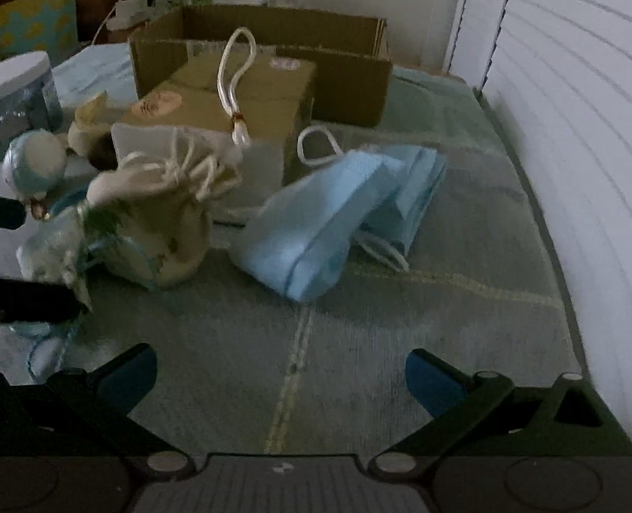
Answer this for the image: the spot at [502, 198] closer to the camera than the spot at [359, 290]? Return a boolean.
False

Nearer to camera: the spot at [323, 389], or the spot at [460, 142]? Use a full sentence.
Comparing the spot at [323, 389] with the spot at [460, 142], the nearer to the camera is the spot at [323, 389].

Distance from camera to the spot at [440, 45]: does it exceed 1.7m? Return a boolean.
False

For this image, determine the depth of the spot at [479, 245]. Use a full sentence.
From where the picture was taken, the spot at [479, 245] is about 0.223m away.

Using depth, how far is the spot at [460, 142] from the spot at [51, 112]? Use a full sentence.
As the crow flies, the spot at [460, 142] to the spot at [51, 112] is 0.366m.

